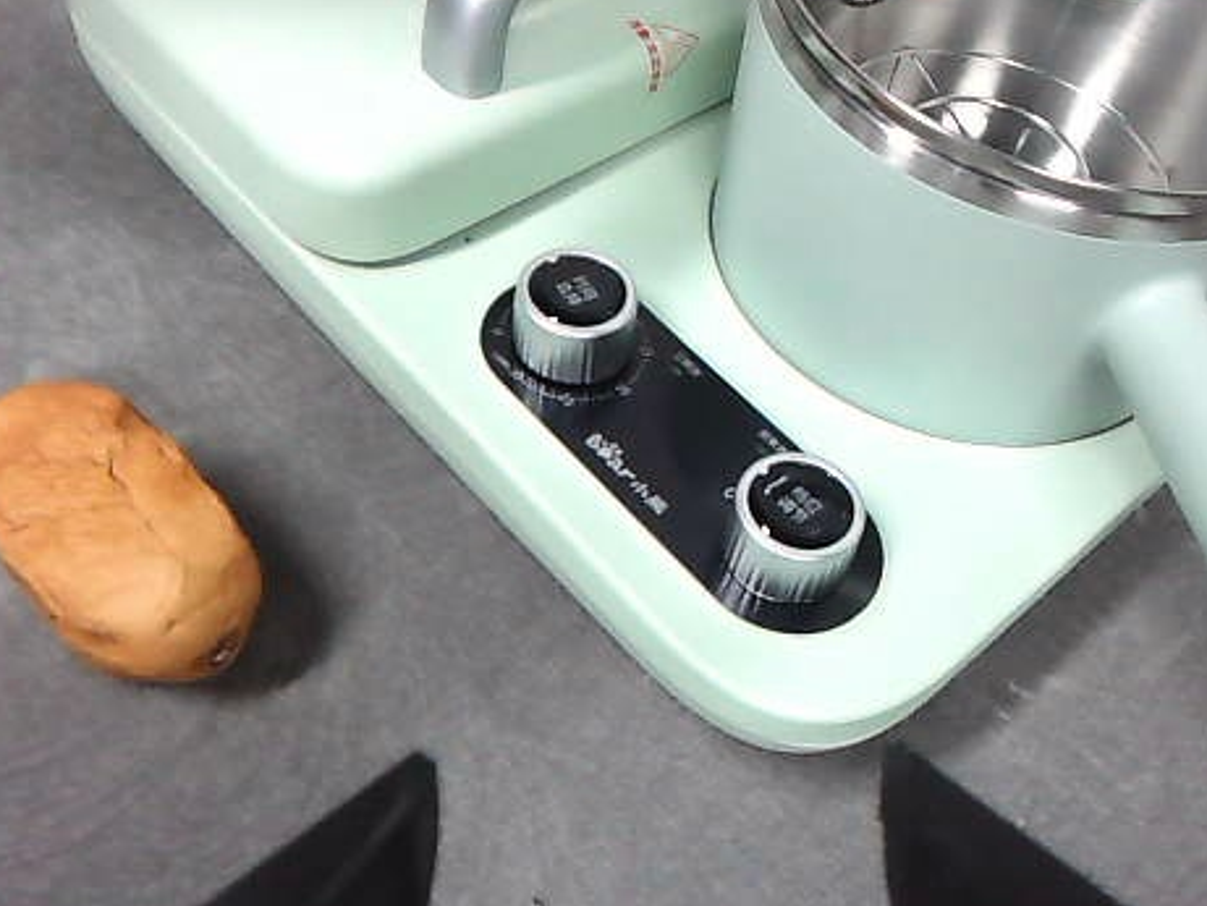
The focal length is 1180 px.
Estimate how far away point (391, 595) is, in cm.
34.4
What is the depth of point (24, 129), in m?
0.429
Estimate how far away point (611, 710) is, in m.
0.333
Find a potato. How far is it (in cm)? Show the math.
Position in the image: (98, 511)
Opposite edges: (6, 395), (221, 669)
Apparent span = sqrt((221 - 6)**2 + (669 - 395)**2) = 348 px
Real span ~ 9.1 cm
Distance from the camera = focal length * real span / apparent span = 1180 * 9.1 / 348 = 30.9 cm
